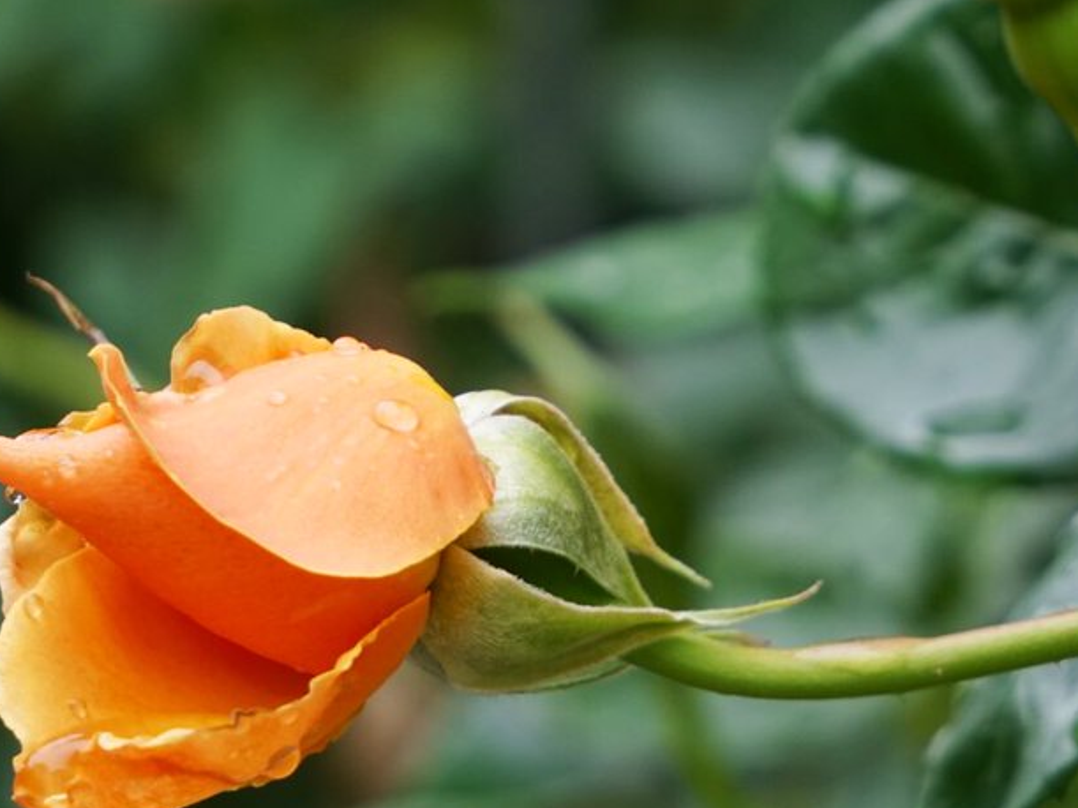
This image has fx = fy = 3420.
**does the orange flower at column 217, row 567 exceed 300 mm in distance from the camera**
no

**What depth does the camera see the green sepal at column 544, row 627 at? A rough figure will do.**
254 mm

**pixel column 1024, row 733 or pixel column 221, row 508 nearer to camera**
pixel column 221, row 508

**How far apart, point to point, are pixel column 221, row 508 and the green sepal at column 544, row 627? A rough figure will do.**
29 mm

